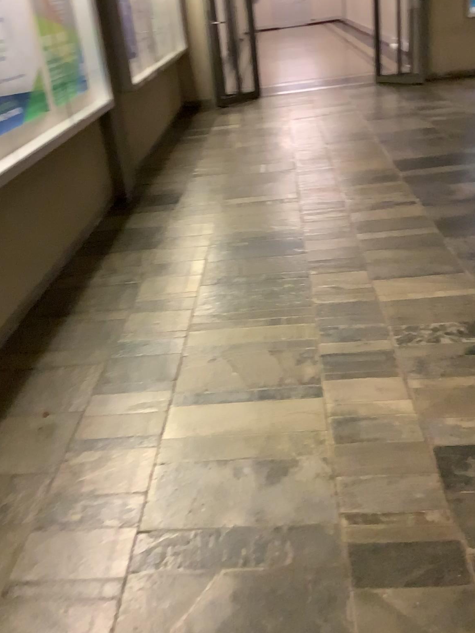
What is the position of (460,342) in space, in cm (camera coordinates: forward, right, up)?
(268, 91, -10)

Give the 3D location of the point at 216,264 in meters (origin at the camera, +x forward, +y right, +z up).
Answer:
(3.72, -0.12, 0.29)

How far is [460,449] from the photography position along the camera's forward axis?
208 centimetres

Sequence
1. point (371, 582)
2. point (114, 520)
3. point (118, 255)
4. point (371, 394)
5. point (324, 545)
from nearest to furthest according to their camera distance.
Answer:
point (371, 582) → point (324, 545) → point (114, 520) → point (371, 394) → point (118, 255)

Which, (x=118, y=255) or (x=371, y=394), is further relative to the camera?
(x=118, y=255)

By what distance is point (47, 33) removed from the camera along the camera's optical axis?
368cm

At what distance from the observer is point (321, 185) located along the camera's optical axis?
192 inches

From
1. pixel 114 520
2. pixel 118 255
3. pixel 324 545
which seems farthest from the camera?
pixel 118 255

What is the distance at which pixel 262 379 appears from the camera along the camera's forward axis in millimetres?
2593

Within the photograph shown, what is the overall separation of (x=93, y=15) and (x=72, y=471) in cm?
364

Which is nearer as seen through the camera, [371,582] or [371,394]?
[371,582]

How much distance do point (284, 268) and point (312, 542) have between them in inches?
77.5

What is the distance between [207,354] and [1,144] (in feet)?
4.59

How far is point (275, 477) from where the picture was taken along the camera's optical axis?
2.07 m

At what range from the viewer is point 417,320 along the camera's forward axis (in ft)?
9.43

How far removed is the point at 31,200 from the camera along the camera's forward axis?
3397 mm

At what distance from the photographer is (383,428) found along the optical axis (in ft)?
7.33

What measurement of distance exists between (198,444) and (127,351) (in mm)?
792

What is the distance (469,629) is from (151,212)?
3.71 m

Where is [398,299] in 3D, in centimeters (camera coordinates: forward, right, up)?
(308, 76, 8)

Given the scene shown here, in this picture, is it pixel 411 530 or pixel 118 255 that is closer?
pixel 411 530

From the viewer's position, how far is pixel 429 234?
379 centimetres

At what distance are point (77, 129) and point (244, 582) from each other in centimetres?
311
